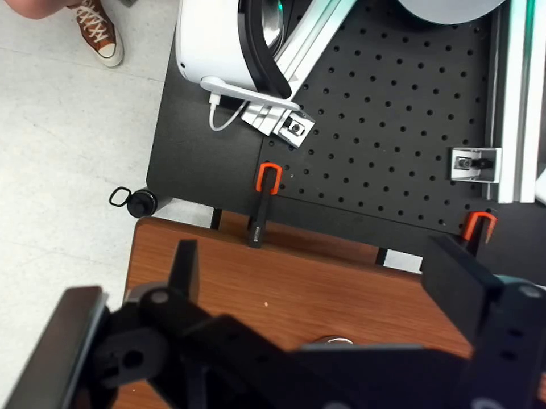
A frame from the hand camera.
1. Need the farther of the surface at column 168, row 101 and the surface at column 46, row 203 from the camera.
surface at column 46, row 203
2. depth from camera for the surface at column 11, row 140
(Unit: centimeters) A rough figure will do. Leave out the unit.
125
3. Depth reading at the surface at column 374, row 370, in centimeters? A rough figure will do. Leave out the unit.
9
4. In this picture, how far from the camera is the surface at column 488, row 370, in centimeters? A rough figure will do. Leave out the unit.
8
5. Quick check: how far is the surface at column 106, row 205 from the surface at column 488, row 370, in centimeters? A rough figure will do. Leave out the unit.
133
